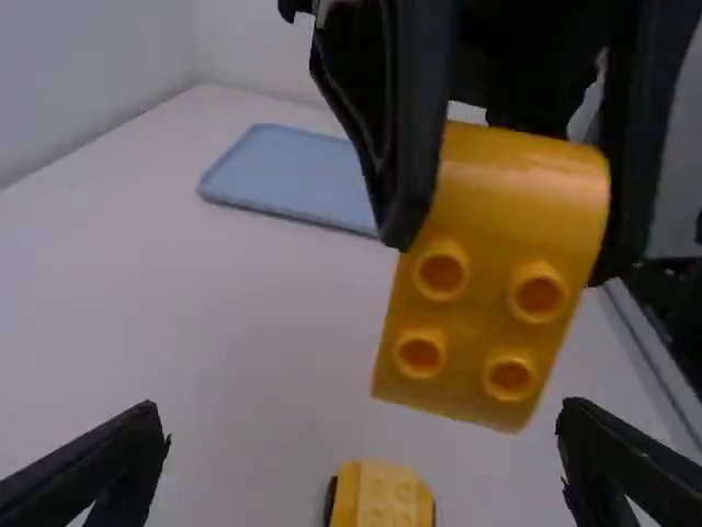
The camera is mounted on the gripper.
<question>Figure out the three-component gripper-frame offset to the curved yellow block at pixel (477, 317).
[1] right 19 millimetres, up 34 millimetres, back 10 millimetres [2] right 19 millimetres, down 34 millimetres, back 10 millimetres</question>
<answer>1</answer>
